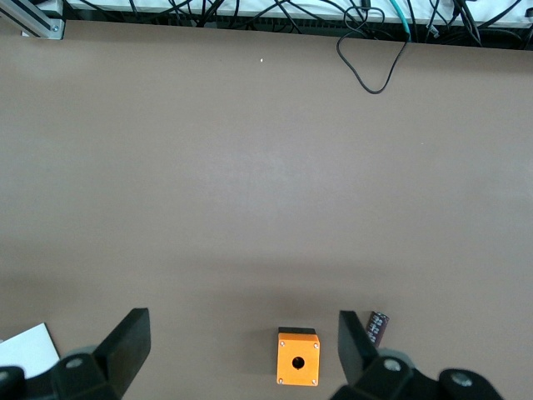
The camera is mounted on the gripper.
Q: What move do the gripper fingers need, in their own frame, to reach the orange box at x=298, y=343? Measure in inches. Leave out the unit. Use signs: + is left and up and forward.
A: [-2.6, -9.2, 14.6]
